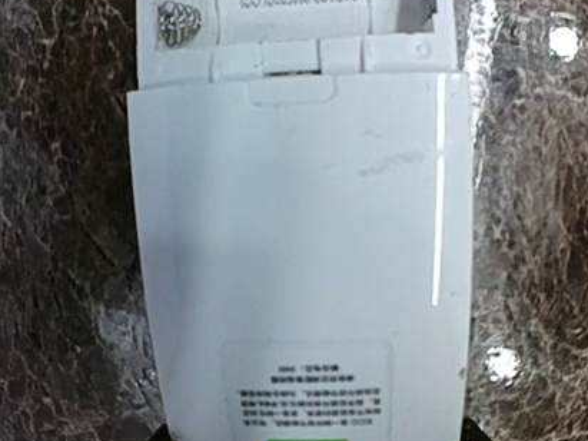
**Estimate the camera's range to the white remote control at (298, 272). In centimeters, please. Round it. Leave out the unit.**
8

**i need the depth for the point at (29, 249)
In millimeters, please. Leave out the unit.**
104

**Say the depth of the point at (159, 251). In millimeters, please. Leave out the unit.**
79

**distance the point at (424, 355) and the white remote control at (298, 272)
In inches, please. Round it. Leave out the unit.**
1

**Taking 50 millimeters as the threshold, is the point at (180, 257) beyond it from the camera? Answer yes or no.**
yes

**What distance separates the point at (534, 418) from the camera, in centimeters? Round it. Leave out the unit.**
11

